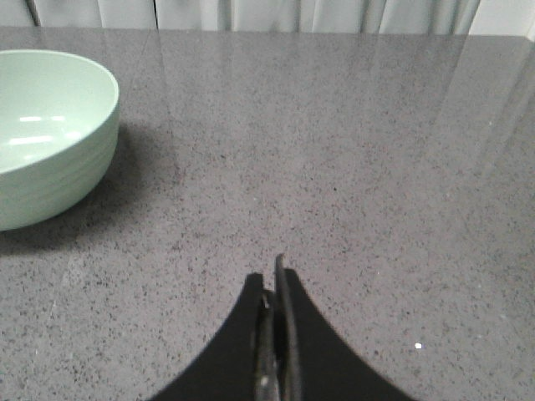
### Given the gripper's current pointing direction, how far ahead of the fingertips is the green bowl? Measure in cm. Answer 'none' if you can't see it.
31.0cm.

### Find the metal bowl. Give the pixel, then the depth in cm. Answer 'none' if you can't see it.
none

